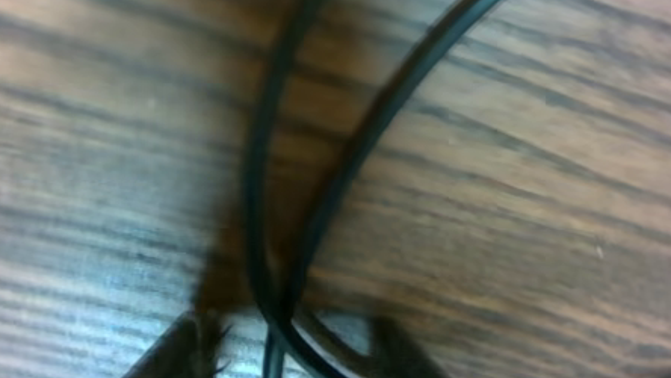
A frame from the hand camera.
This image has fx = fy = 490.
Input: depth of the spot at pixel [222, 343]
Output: 0.099 m.
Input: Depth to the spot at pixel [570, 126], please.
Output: 0.090 m.
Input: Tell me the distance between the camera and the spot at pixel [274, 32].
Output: It's roughly 0.080 m from the lens.
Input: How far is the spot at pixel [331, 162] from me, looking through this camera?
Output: Roughly 0.088 m.
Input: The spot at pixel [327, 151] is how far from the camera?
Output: It's about 0.088 m away.
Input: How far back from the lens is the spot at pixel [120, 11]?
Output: It's roughly 0.077 m from the lens.
